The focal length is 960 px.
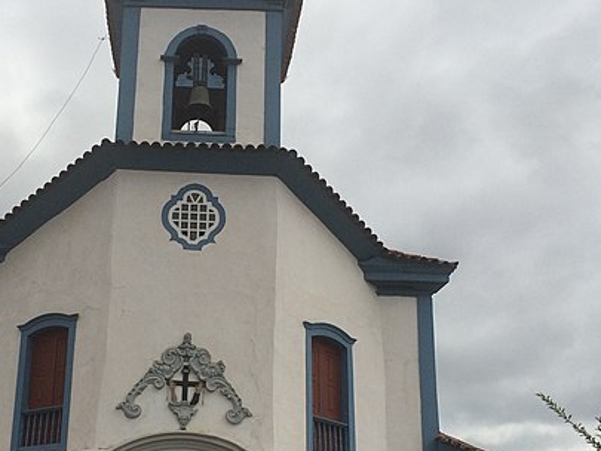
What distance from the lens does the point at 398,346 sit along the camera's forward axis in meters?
13.4

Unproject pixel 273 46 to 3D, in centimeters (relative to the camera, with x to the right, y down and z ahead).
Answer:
(-39, -251, 1387)

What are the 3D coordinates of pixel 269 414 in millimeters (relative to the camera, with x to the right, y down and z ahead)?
(-359, 2207, 11170)

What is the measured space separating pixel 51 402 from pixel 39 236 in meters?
2.39

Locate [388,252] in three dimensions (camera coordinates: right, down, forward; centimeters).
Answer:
(120, 39, 1354)

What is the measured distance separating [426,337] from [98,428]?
4886mm

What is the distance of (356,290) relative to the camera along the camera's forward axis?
13337 mm

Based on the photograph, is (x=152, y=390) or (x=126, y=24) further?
(x=126, y=24)

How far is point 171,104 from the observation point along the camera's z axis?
13.4m

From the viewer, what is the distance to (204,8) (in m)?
14.0

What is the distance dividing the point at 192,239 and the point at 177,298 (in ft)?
2.79

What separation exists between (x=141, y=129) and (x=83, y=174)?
44.2 inches

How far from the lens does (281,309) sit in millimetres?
11857

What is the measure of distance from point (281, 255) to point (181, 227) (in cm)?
131

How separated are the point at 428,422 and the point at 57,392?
4.92 meters

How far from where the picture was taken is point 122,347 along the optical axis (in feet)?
37.1

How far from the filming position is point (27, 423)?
11588 mm

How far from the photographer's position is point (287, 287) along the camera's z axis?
1210 centimetres

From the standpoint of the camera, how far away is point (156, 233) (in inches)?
475

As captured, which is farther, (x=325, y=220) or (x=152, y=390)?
(x=325, y=220)

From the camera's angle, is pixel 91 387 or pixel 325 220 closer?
pixel 91 387
